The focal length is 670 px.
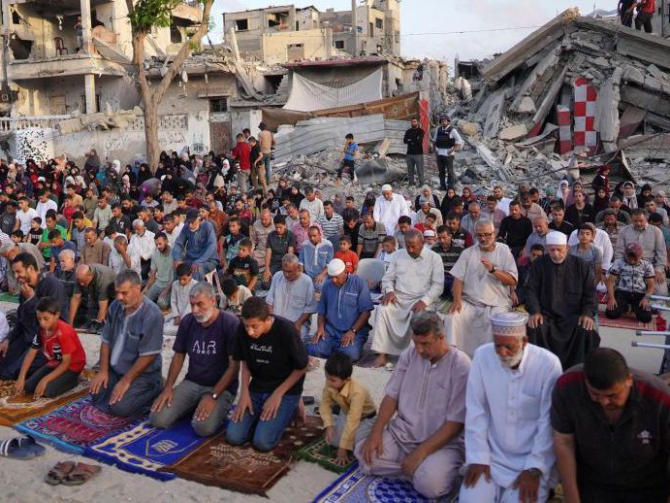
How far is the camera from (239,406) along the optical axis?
5.14 metres

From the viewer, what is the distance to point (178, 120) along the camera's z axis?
2253 centimetres

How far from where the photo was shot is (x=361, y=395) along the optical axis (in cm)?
480

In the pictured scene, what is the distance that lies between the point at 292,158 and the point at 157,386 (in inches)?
598

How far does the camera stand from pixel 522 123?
1914 cm

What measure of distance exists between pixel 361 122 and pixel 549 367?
17.2m

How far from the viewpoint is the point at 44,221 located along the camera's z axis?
501 inches

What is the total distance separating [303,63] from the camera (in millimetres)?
26628

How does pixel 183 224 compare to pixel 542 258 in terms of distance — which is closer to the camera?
pixel 542 258

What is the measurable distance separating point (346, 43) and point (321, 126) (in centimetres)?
2375

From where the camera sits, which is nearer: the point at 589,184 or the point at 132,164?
the point at 589,184

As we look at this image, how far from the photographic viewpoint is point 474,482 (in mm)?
3999

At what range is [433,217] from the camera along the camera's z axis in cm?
1029

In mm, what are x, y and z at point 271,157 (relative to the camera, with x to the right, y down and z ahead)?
(-1912, -2833, 20352)

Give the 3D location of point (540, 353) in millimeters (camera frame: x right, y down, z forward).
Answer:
(1187, 592, 3970)

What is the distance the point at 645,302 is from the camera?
7.63m

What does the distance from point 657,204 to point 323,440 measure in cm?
841

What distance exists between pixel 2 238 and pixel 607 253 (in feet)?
30.6

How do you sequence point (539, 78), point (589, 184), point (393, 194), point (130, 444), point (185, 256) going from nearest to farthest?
1. point (130, 444)
2. point (185, 256)
3. point (393, 194)
4. point (589, 184)
5. point (539, 78)

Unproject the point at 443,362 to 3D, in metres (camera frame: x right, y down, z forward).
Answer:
(0.71, 0.73, 4.46)

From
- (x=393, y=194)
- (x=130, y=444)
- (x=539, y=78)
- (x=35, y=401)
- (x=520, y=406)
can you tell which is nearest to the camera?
(x=520, y=406)

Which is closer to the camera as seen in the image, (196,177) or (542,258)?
(542,258)

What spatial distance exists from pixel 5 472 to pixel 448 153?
1215 cm
